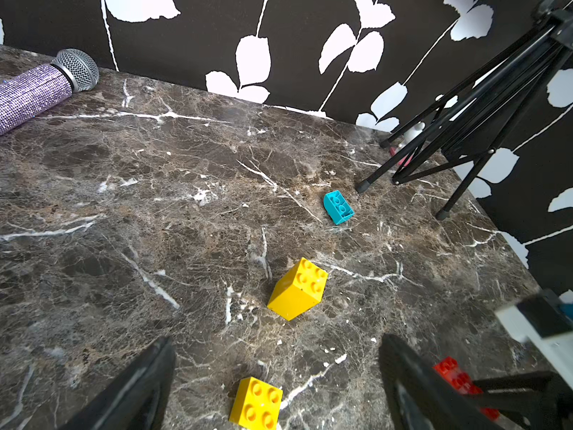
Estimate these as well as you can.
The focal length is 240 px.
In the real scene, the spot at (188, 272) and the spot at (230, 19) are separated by 40.2 centimetres, point to point.
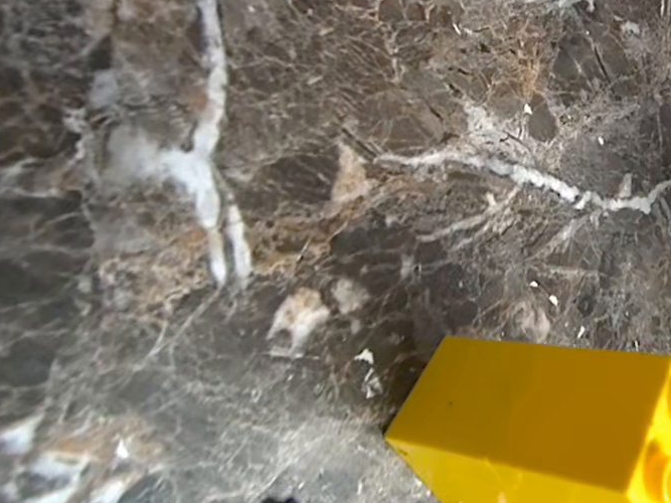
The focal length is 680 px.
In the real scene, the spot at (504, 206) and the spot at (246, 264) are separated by 8.9 centimetres, point to point.
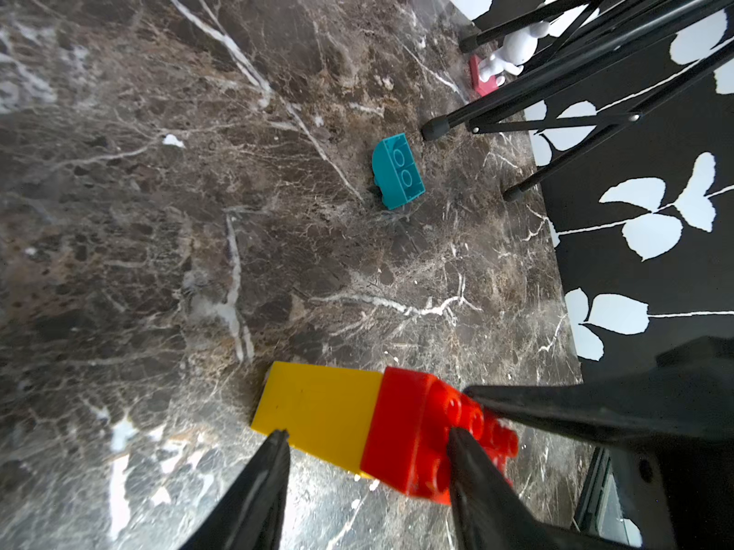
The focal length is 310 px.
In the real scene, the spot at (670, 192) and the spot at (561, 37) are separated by 39.7 centimetres, point to point.
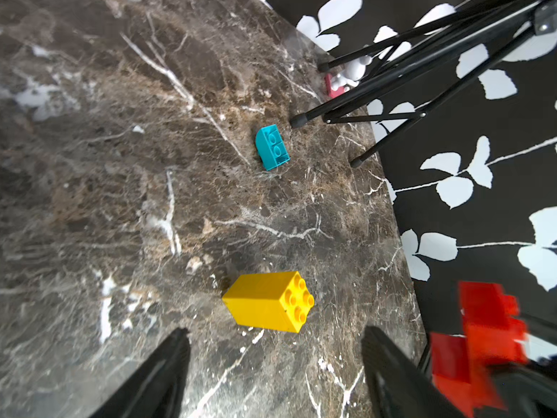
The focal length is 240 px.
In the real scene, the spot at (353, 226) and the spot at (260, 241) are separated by 25.5 centimetres, point to point.
